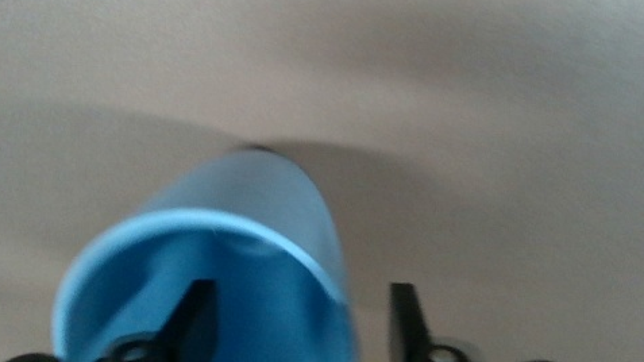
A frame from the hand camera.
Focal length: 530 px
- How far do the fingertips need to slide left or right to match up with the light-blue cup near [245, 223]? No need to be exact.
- 13mm to the left
